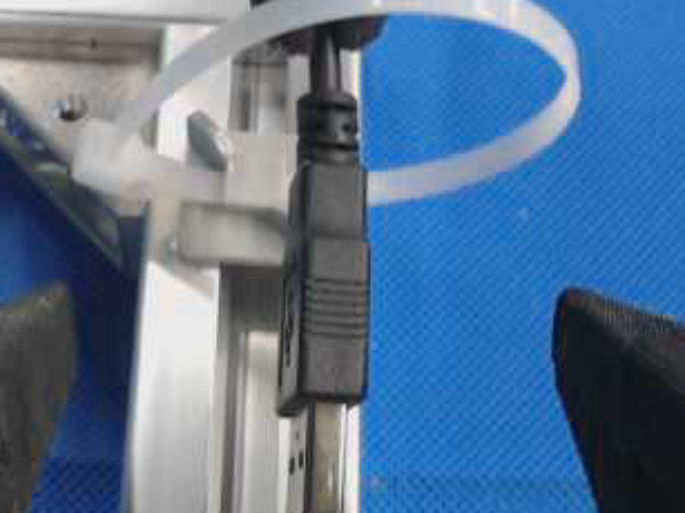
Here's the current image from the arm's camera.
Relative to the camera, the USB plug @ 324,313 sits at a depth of 14.9 centimeters.
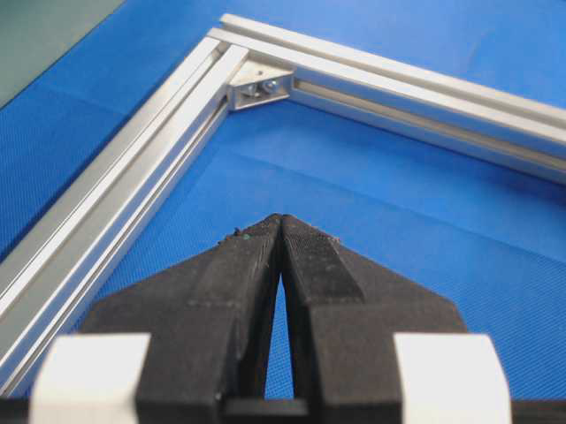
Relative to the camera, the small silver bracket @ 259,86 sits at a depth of 34.4 centimeters.
